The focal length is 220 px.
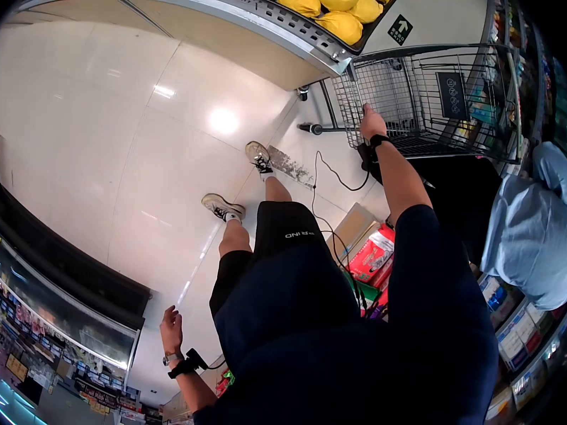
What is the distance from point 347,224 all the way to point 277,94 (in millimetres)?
999

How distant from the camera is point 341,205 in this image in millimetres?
1493

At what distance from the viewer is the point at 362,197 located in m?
1.449

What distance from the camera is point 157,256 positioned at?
148.0 centimetres

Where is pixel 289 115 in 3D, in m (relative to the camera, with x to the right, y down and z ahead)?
(0.038, -0.553, 1.164)

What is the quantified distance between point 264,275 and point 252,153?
0.870m

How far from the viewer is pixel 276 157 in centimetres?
126.9

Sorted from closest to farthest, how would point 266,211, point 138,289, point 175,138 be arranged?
point 266,211
point 175,138
point 138,289

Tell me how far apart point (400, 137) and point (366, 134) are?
482 millimetres

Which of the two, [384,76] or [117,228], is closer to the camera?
[384,76]

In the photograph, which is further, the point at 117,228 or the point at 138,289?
the point at 138,289

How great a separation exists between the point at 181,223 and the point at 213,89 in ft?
2.978

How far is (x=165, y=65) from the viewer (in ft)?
2.986

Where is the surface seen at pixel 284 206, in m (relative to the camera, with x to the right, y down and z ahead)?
(0.004, -0.020, 0.689)

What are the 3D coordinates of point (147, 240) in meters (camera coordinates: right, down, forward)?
(-1.026, 0.204, 1.411)

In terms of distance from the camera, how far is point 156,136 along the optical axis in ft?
3.647

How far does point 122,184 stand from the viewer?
3.882 feet

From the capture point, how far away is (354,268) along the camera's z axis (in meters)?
1.286

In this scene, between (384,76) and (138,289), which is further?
(138,289)

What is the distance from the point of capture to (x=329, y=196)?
1.469 metres

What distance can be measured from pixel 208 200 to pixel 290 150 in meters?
0.577

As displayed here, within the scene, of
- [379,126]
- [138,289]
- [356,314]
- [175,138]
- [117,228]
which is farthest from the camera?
[138,289]

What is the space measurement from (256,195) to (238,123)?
45.3 centimetres
